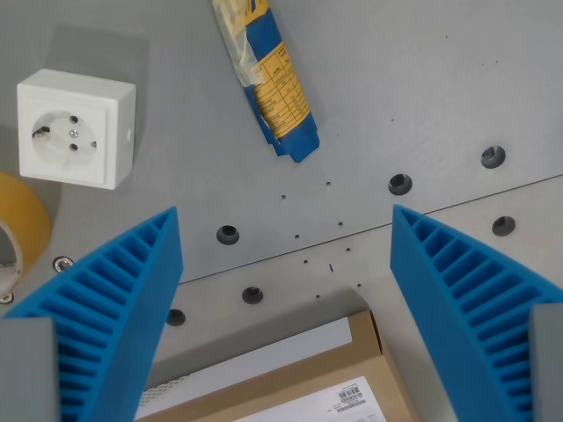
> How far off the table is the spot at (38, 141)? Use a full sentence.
Relative to the table, the height of the spot at (38, 141) is 42mm.
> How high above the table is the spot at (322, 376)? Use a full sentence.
The spot at (322, 376) is 64mm above the table.
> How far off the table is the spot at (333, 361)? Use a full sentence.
Measured up from the table, the spot at (333, 361) is at 53mm.
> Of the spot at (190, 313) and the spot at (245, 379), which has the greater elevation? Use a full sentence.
The one that's higher is the spot at (245, 379).
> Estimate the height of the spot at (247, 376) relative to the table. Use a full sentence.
The spot at (247, 376) is 37mm above the table.
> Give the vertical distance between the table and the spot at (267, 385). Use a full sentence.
Measured up from the table, the spot at (267, 385) is at 55mm.
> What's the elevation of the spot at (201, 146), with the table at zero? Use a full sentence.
The spot at (201, 146) is 0mm above the table.
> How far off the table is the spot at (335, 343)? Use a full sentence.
Measured up from the table, the spot at (335, 343) is at 34mm.
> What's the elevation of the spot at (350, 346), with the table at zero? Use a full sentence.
Measured up from the table, the spot at (350, 346) is at 43mm.
